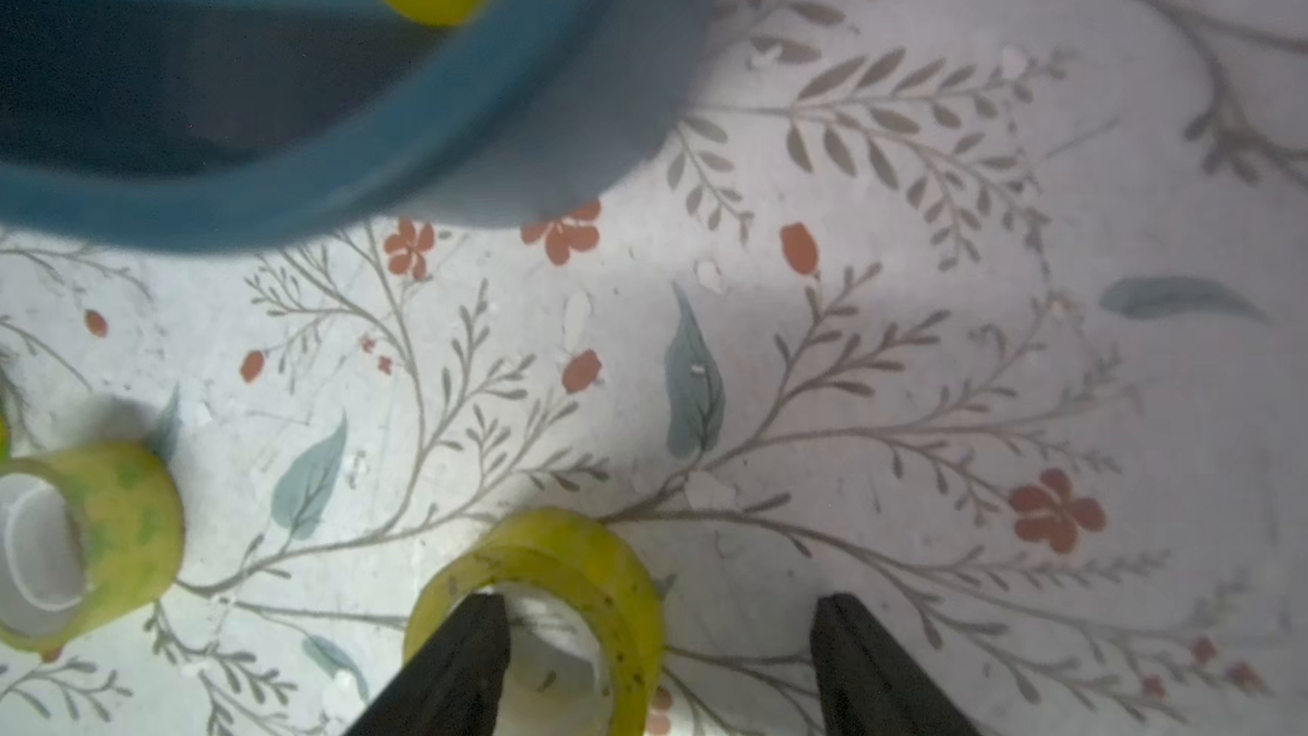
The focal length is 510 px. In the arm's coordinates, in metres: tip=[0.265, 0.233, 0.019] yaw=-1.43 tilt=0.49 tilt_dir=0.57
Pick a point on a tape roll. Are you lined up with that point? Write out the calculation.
Tape roll: pixel (567, 545)
Where the gripper would land: (661, 624)
Error right in the picture ≈ -0.018 m
Error up in the picture ≈ 0.014 m
Picture right, in the arm's axes = (cos(yaw), sin(yaw)) = (cos(-1.43), sin(-1.43)) = (0.140, -0.990)
Picture up, in the arm's axes = (-sin(yaw), cos(yaw)) = (0.990, 0.140)
Move = error right * picture right + error up * picture up = -0.018 * (0.140, -0.990) + 0.014 * (0.990, 0.140) = (0.011, 0.020) m
Target = tip + move = (0.265, 0.233) + (0.011, 0.020) = (0.276, 0.253) m
Distance to move = sqrt(0.011^2 + 0.020^2) = 0.023 m
Lined up (within 0.02 m)? 0.023 >= 0.02, so no
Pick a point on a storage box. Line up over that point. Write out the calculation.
Storage box: pixel (410, 151)
Where the gripper would land: (661, 624)
Error right in the picture ≈ -0.007 m
Error up in the picture ≈ 0.065 m
Picture right, in the arm's axes = (cos(yaw), sin(yaw)) = (cos(-1.43), sin(-1.43)) = (0.140, -0.990)
Picture up, in the arm's axes = (-sin(yaw), cos(yaw)) = (0.990, 0.140)
Move = error right * picture right + error up * picture up = -0.007 * (0.140, -0.990) + 0.065 * (0.990, 0.140) = (0.063, 0.016) m
Target = tip + move = (0.265, 0.233) + (0.063, 0.016) = (0.328, 0.249) m
Distance to move = sqrt(0.063^2 + 0.016^2) = 0.065 m
Lined up already (within 0.02 m)? 0.065 >= 0.02, so no
